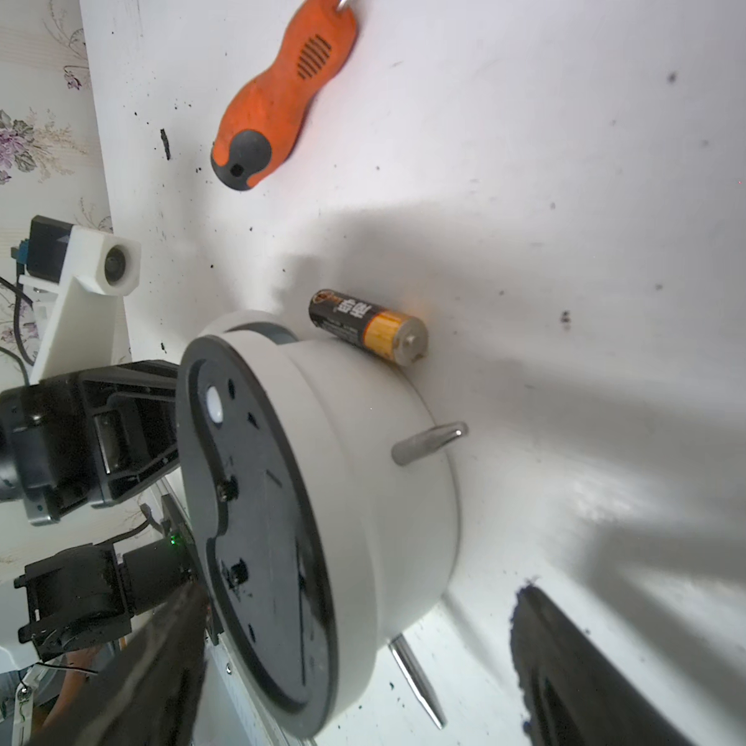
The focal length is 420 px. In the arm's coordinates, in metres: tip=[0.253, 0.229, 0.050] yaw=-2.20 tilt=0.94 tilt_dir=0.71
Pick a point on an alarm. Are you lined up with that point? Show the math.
Alarm: at (317, 518)
Spot straight below the gripper: (482, 529)
Gap right in the image ~ -0.012 m
Gap up in the image ~ 0.016 m
Image right, in the arm's axes = (cos(yaw), sin(yaw)) = (cos(-2.20), sin(-2.20)) = (-0.589, -0.808)
Image up, in the arm's axes = (-sin(yaw), cos(yaw)) = (0.808, -0.589)
Move = gap right * image right + gap up * image up = -0.012 * (-0.589, -0.808) + 0.016 * (0.808, -0.589) = (0.020, 0.000) m
New position = tip + move = (0.253, 0.229) + (0.020, 0.000) = (0.273, 0.229) m
Length of the move = sqrt(0.020**2 + 0.000**2) = 0.02000 m
Lined up (within 0.02 m)? 0.02000 >= 0.02, so no
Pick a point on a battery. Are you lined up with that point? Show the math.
Battery: at (367, 327)
Spot straight below the gripper: (482, 529)
Gap right in the image ~ -0.039 m
Gap up in the image ~ 0.052 m
Image right, in the arm's axes = (cos(yaw), sin(yaw)) = (cos(-2.20), sin(-2.20)) = (-0.589, -0.808)
Image up, in the arm's axes = (-sin(yaw), cos(yaw)) = (0.808, -0.589)
Move = gap right * image right + gap up * image up = -0.039 * (-0.589, -0.808) + 0.052 * (0.808, -0.589) = (0.065, 0.001) m
New position = tip + move = (0.253, 0.229) + (0.065, 0.001) = (0.318, 0.230) m
Length of the move = sqrt(0.065**2 + 0.001**2) = 0.065 m
Lined up (within 0.02 m)? 0.065 >= 0.02, so no
